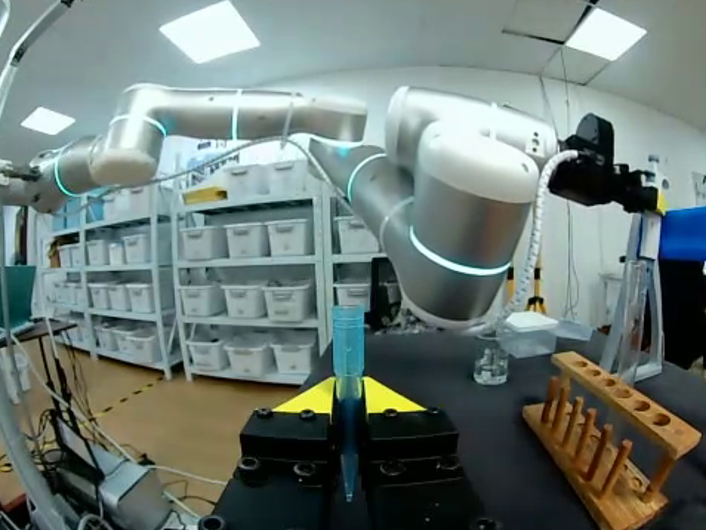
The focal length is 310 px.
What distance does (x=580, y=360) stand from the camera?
28.3 cm

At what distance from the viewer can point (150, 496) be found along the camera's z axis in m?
0.619

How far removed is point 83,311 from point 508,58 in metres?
4.786

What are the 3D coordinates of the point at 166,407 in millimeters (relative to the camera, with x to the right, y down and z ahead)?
(-1243, 951, 1656)

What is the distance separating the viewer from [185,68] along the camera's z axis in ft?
6.745

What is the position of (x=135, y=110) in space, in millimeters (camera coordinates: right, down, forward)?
(-376, -269, 395)

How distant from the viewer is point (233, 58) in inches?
81.51

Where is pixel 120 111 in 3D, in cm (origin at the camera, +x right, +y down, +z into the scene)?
(-41.1, -27.3, 38.9)

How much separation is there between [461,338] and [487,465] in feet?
1.612

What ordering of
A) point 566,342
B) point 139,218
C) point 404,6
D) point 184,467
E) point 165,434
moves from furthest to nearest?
point 139,218, point 404,6, point 165,434, point 184,467, point 566,342

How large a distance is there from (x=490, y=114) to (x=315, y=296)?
192.5 cm

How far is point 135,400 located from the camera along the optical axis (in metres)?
1.672

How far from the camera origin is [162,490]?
692 millimetres

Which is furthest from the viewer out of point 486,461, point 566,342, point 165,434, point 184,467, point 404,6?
point 404,6

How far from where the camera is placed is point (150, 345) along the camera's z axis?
212.8cm

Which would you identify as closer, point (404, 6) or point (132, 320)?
point (404, 6)

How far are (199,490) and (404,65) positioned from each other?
328.9 cm

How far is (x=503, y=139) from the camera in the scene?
279 millimetres

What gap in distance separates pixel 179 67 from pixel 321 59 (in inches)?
49.86

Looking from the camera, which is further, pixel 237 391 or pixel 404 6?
pixel 237 391

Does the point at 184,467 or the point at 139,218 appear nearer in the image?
the point at 184,467

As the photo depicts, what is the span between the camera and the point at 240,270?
8.037 ft

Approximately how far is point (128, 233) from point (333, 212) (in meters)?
2.138
